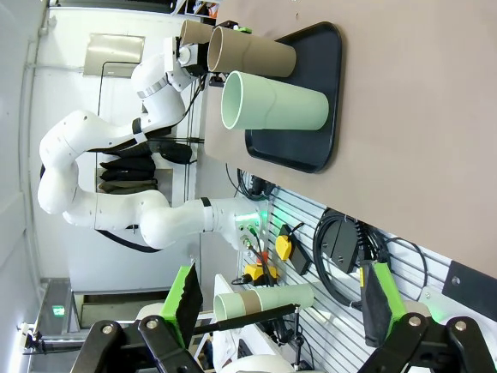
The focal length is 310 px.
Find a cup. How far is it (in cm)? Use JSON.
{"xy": [255, 102], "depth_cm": 42.0}
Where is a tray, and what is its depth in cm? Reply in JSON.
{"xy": [303, 151], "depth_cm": 56.3}
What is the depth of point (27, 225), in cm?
313.2
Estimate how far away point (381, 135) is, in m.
0.398
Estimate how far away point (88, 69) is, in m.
3.350
